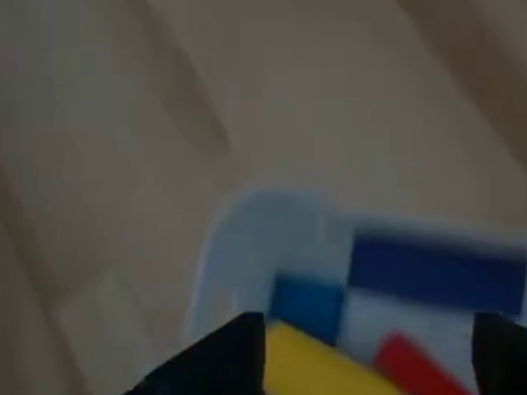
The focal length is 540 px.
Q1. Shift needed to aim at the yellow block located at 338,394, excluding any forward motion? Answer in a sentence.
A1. Lining the jaws up with the yellow block located at 338,394 requires a translation of 0.5 cm to the left and 7.1 cm down.

